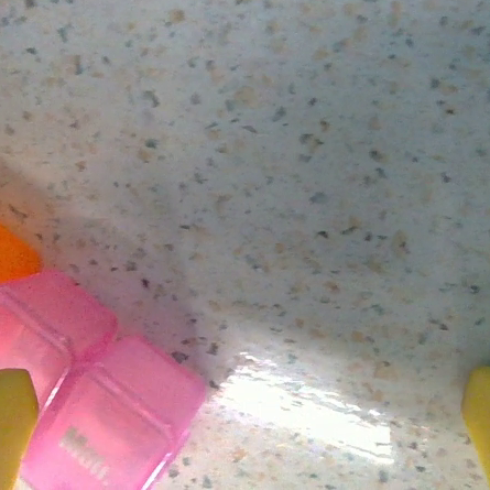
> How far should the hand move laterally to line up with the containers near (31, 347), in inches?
2.0 in to the left
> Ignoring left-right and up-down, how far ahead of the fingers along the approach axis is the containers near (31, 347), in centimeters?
roughly 0.8 cm
